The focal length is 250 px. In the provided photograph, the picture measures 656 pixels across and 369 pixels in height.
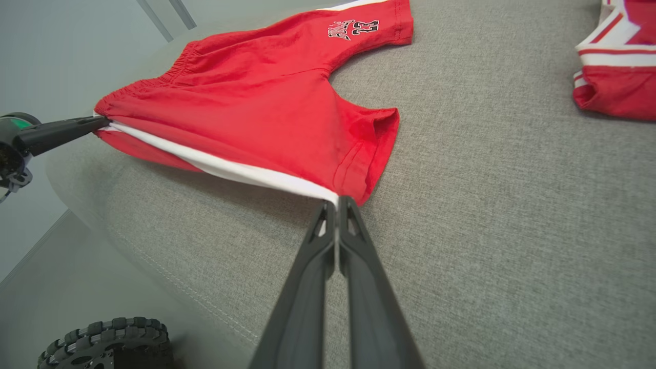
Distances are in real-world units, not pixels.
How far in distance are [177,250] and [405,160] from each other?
0.215m

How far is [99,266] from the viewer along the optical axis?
611mm

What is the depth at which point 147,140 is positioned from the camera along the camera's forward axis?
0.228 m

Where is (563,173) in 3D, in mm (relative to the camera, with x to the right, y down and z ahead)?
(145, -6, 150)

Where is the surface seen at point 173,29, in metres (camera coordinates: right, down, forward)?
(-0.562, -0.561, 0.897)

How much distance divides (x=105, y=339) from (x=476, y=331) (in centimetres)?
52.2

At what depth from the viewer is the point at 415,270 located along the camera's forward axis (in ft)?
0.496

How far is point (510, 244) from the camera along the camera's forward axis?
5.54 inches

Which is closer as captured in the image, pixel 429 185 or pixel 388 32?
pixel 429 185

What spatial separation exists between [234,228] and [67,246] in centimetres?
84.1

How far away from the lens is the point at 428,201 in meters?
0.168

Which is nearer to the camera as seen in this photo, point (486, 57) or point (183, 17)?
point (486, 57)

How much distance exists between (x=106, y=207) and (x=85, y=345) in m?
0.249

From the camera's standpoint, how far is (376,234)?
169mm

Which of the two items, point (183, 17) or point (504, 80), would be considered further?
point (183, 17)

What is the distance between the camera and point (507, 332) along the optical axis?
12.3 centimetres

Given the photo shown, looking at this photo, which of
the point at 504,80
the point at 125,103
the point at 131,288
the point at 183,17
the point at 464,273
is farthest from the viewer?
the point at 183,17

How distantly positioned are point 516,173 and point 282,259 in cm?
16.7

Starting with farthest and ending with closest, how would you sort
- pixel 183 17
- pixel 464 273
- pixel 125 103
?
1. pixel 183 17
2. pixel 125 103
3. pixel 464 273

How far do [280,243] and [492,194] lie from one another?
0.487 ft

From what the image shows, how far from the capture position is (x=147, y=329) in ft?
1.384

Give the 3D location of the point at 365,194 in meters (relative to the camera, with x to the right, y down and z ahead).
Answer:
(0.027, 0.008, 0.179)

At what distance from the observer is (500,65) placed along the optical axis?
21.3cm
